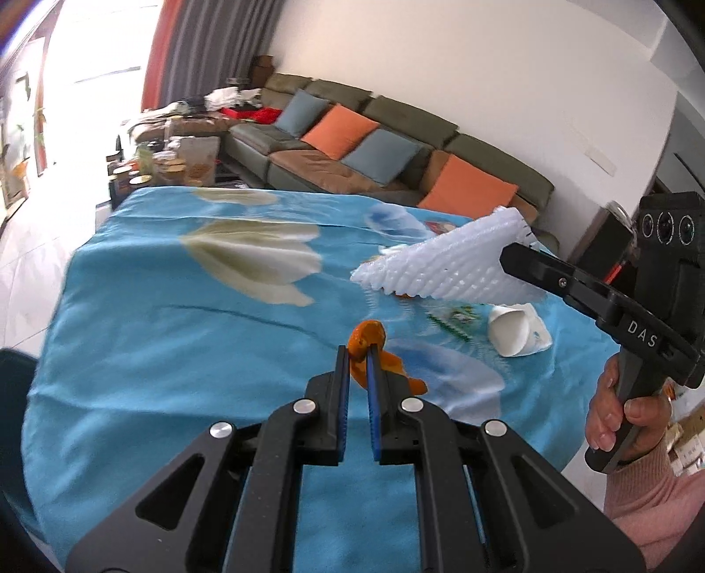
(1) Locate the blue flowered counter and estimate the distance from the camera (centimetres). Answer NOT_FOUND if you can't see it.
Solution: (x=176, y=352), 13 cm
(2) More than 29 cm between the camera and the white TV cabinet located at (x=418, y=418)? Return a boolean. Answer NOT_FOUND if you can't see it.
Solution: NOT_FOUND
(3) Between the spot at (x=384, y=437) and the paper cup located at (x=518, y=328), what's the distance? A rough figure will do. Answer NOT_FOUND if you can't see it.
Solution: Approx. 21 cm.
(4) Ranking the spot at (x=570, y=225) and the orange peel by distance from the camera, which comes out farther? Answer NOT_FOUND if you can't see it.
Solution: The spot at (x=570, y=225).
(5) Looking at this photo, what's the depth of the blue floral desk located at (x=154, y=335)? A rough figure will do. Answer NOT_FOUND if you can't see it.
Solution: Approx. 13 cm.
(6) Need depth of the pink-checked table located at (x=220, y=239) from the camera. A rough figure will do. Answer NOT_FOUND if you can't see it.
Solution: NOT_FOUND
